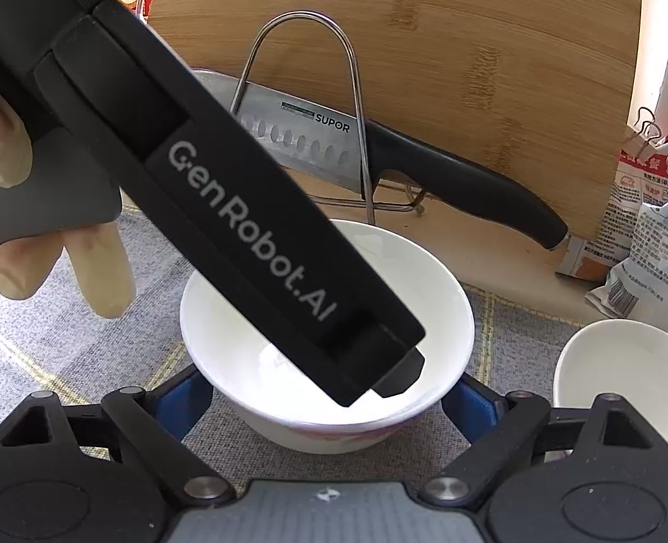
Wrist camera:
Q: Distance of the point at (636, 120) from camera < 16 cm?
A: No
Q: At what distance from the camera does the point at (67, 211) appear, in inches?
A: 3.7 in
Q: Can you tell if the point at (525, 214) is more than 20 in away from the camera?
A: No
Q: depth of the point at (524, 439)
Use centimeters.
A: 7.0 cm
